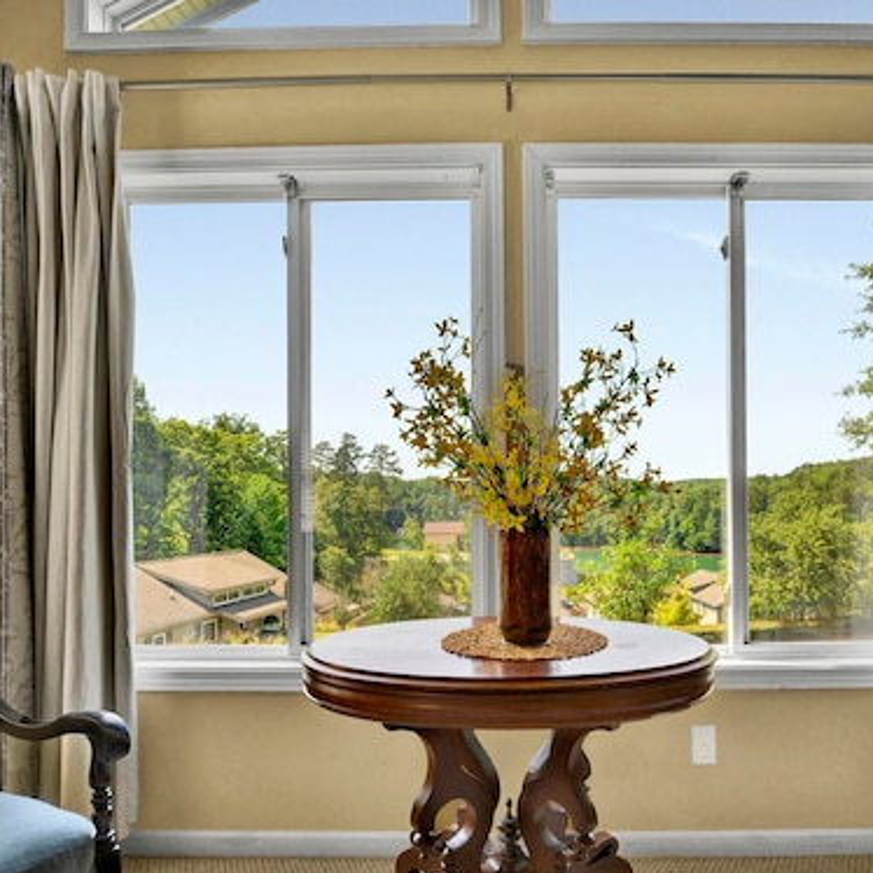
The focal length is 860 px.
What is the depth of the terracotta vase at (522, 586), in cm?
188.9
